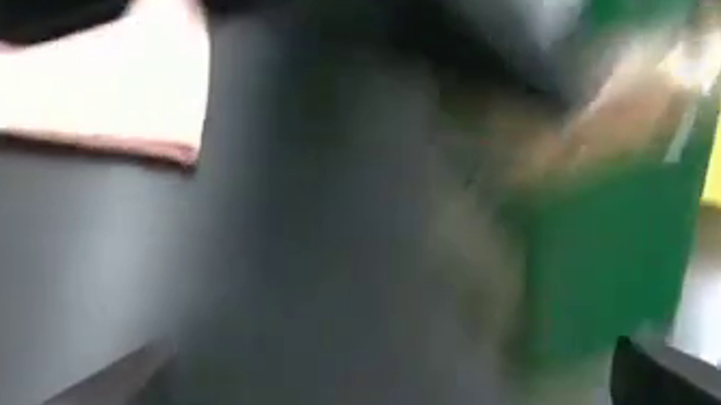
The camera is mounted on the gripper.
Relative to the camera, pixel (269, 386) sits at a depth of 293 millimeters.
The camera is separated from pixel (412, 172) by 422 millimeters.
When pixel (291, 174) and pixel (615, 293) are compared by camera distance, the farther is pixel (291, 174).
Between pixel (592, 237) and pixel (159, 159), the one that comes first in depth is pixel (592, 237).
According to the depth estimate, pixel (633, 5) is 110 millimeters from the camera.
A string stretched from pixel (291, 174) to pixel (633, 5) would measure 294 millimeters.
